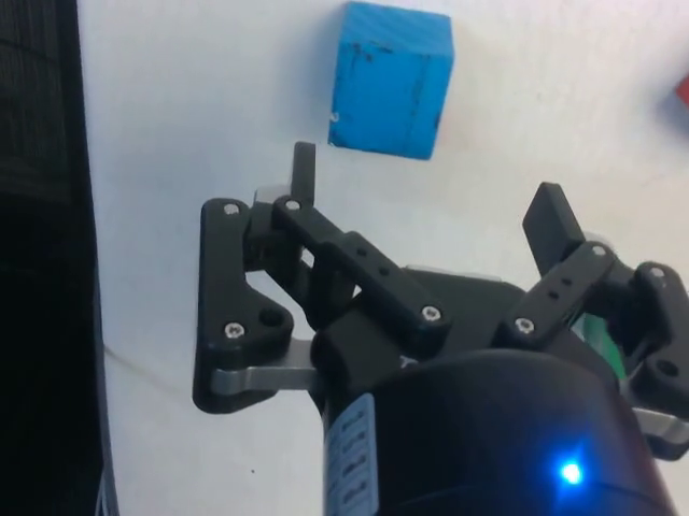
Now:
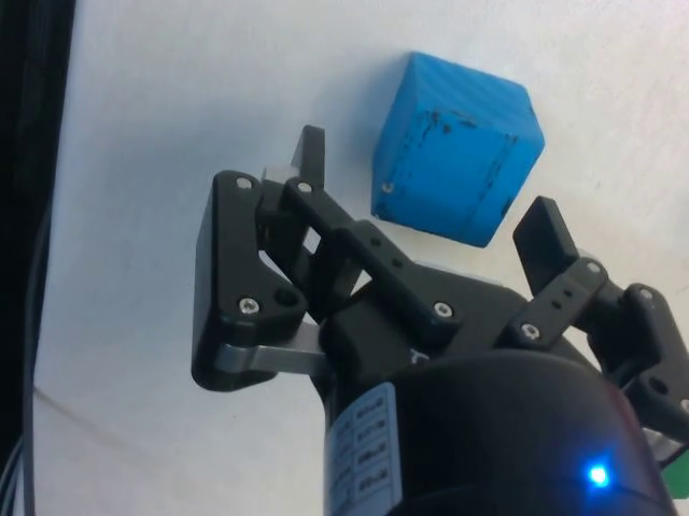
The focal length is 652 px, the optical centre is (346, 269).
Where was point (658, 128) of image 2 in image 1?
[579, 35]
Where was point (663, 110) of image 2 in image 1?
[579, 18]
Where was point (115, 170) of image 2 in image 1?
[130, 143]
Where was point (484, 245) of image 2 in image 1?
[427, 158]
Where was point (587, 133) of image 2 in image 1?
[516, 50]
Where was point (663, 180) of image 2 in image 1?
[596, 82]
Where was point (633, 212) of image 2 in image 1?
[576, 117]
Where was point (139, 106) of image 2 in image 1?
[138, 86]
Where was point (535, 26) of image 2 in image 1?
out of view
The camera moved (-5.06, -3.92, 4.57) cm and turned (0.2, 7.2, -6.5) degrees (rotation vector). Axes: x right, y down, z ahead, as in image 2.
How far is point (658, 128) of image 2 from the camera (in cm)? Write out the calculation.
Match in image 1: (579, 35)
Lens distortion: small
Corrected for the turn = (579, 35) rotated by (-0.2, -7.2, 6.5) degrees = (514, 69)
Shift in x = 514 - 658 = -144 px
Pixels from centre = 514 - 346 = 168 px
Depth = (focal length * move right - pixels from centre * move ahead) / shift = (652 * (-5.06) - 168 * 4.57) / (-144) = (-3299.12 - 767.76) / (-144) = -4066.88 / (-144) = 28.2 cm
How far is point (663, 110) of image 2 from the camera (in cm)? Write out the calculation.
Match in image 1: (579, 18)
Lens distortion: small
Corrected for the turn = (579, 18) rotated by (-0.2, -7.2, 6.5) degrees = (515, 52)
Shift in x = 515 - 663 = -148 px
Pixels from centre = 515 - 346 = 169 px
Depth = (focal length * move right - pixels from centre * move ahead) / shift = (652 * (-5.06) - 169 * 4.57) / (-148) = (-3299.12 - 772.33) / (-148) = -4071.45 / (-148) = 27.5 cm
